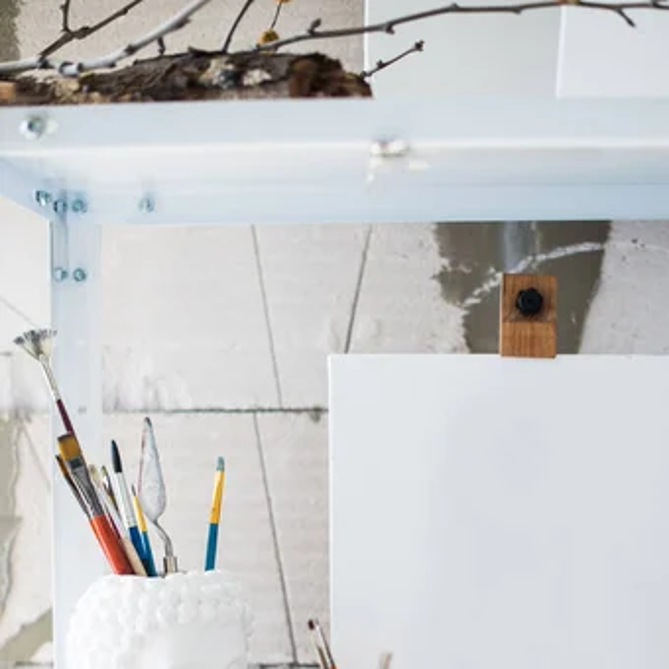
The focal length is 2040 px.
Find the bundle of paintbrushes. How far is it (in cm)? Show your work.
Pixel: (119, 498)
Edge pixels: (16, 339), (176, 571)
Span in the image = √((176 − 16)² + (571 − 339)²) = 282 px
Physical span ≈ 18.3 cm
Depth = focal length × physical span / span in the image = 2040 × 18.3 / 282 = 132.4 cm
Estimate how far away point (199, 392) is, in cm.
157.5
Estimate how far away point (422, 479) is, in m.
1.436
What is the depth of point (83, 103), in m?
1.225
